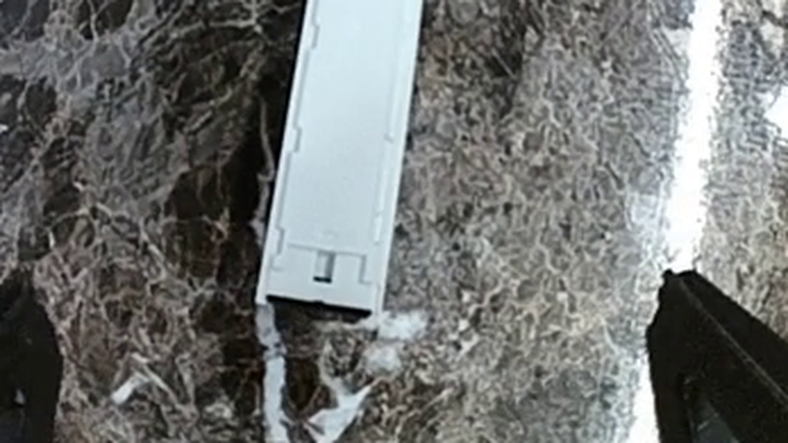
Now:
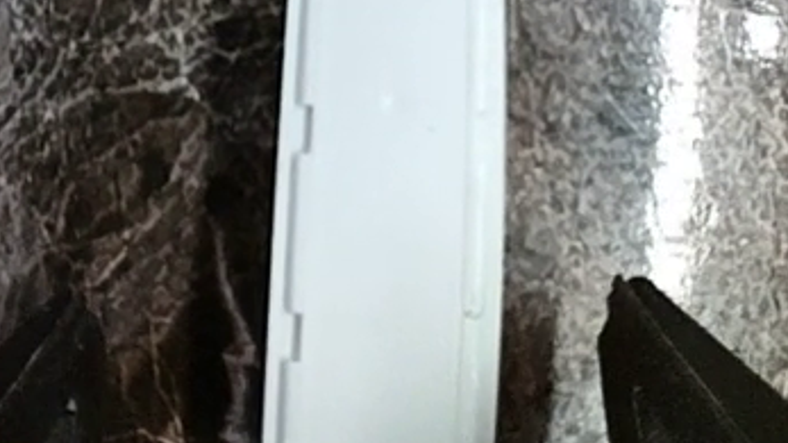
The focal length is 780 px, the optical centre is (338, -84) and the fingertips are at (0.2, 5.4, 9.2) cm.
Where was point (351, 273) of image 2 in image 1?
[329, 109]
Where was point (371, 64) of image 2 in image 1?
[350, 7]
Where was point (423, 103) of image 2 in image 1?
[375, 29]
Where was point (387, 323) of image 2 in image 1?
[344, 137]
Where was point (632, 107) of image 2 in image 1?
[509, 61]
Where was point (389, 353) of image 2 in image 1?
[344, 153]
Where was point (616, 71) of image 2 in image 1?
[501, 39]
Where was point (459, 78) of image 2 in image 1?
[395, 18]
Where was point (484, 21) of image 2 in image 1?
out of view
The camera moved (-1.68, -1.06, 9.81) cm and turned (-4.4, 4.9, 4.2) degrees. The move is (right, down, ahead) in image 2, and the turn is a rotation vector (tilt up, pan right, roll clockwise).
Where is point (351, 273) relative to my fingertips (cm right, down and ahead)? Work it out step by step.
In image 1: (329, 109)
Lens distortion: too large to triangulate
Estimated depth: about 8.8 cm
Right of the camera: about 0.2 cm
Down from the camera: about 4.3 cm
From the fingertips = (right, down, depth) - fingertips = (0.2, 4.3, 8.8) - (0.2, 5.4, 9.2) = (0.0, -1.1, -0.4) cm
If I closed now, would that point be between the fingertips? maybe
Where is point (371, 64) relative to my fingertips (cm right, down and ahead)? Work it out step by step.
In image 1: (350, 7)
Lens distortion: small
Without the rotation = (350, 7) rotated by (4.4, -4.9, -4.2) degrees = (288, -52)
Disparity in y = -52 - 64 = -116 px
Pixels from centre = -52 - (-84) = 32 px
Depth = (focal length * move down - pixels from centre * move ahead) / disparity = (780 * (-1.06) - 32 * 9.81) / (-116) = (-826.8 - 313.92) / (-116) = -1140.72 / (-116) = 9.8 cm
Right of the camera = (x - centre x) * depth / focal length = (371 - 338) * 9.8 / 780 = 0.4 cm
Down from the camera = (y - centre y) * depth / focal length = (64 - (-84)) * 9.8 / 780 = 1.9 cm
From the fingertips = (right, down, depth) - fingertips = (0.4, 1.9, 9.8) - (0.2, 5.4, 9.2) = (0.2, -3.5, 0.6) cm
If I closed now, would that point be between the fingertips? no
